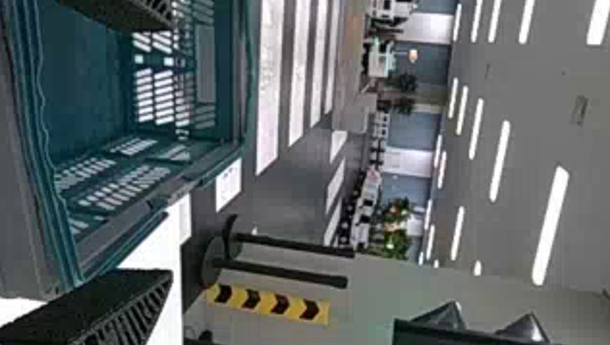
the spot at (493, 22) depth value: 7.7 m
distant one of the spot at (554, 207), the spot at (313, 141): the spot at (313, 141)
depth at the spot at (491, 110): 7.2 m
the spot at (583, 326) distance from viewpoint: 2.5 m
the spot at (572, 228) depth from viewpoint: 3.5 m
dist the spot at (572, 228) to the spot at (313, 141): 3.1 m
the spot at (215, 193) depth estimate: 2.7 m
